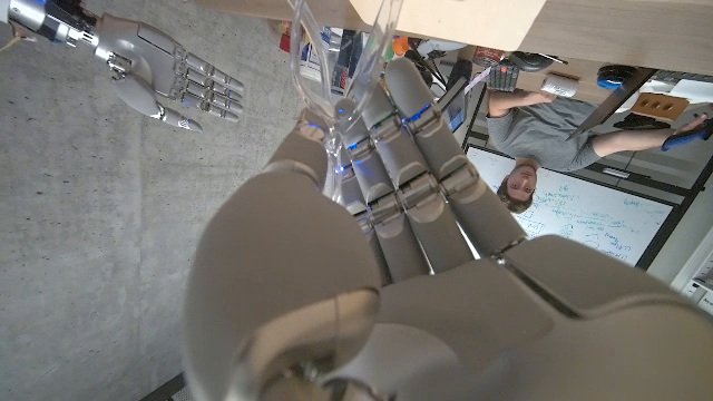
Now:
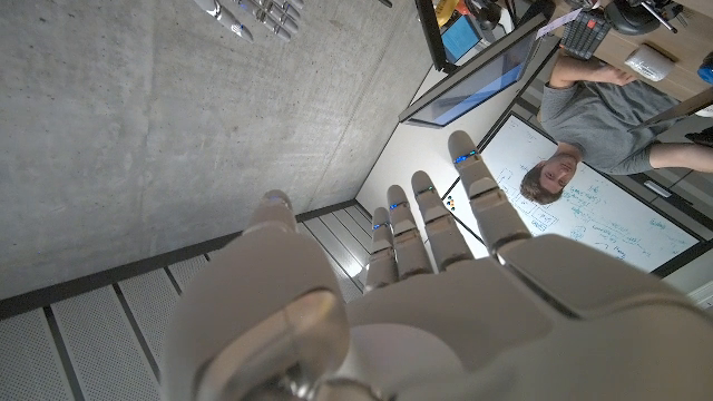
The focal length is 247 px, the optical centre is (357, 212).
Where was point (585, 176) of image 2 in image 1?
[551, 179]
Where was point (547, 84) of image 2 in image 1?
[488, 115]
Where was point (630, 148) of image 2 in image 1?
[575, 147]
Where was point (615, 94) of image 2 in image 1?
[545, 110]
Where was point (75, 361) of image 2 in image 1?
out of view
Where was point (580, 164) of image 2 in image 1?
[542, 170]
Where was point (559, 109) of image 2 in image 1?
[506, 132]
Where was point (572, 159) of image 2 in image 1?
[529, 167]
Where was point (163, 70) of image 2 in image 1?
[151, 202]
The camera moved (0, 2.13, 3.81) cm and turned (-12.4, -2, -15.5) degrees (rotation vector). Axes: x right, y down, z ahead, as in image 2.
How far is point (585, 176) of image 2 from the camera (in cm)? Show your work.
In image 1: (551, 179)
Lens distortion: small
With the camera's turn undone = (551, 179) rotated by (12.4, 2, 15.5) degrees = (581, 180)
Shift in x = 581 − 585 = -4 px, too small to triangulate
Estimated depth ≈ 155.1 cm
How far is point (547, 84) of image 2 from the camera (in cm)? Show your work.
In image 1: (488, 115)
Lens distortion: small, but non-square pixels can throw off triangulation
Estimated depth ≈ 130.1 cm
